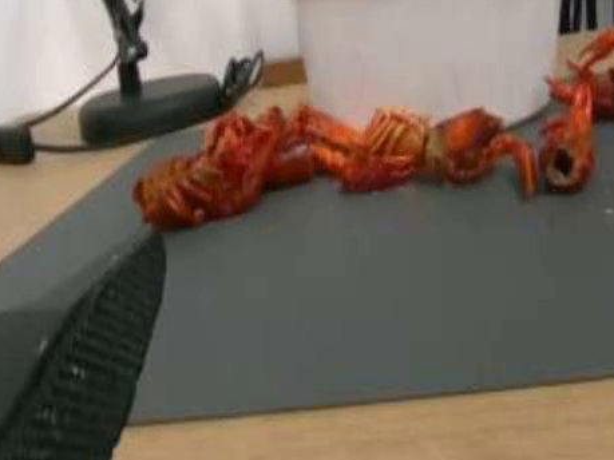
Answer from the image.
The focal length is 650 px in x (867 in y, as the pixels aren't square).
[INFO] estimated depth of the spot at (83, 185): 53 cm
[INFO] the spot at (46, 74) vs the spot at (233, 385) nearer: the spot at (233, 385)
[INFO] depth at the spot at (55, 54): 86 cm
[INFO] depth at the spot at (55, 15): 85 cm
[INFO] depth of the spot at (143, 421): 23 cm
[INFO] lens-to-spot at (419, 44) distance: 41 cm
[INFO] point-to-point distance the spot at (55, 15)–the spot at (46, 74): 6 cm
